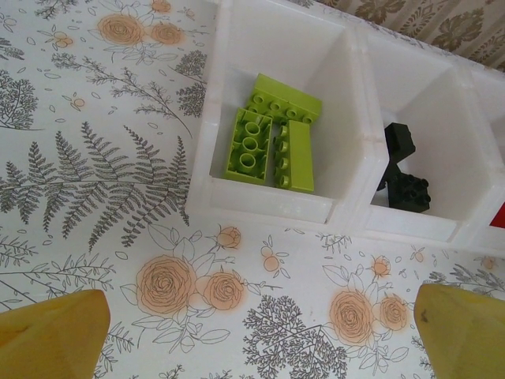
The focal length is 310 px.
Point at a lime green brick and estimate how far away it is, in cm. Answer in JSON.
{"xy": [248, 155], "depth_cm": 24.6}
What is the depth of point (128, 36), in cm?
28.7
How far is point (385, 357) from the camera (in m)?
0.240
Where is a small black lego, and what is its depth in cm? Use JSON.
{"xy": [407, 189], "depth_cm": 29.3}
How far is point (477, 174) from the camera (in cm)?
25.6
